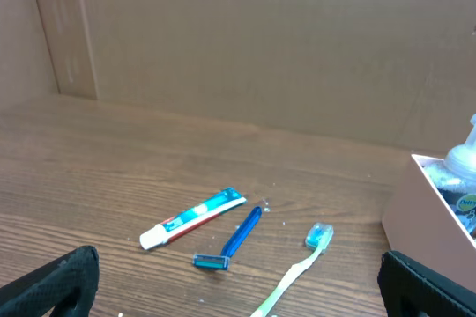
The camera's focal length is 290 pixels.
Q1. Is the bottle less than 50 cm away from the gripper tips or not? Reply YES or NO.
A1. YES.

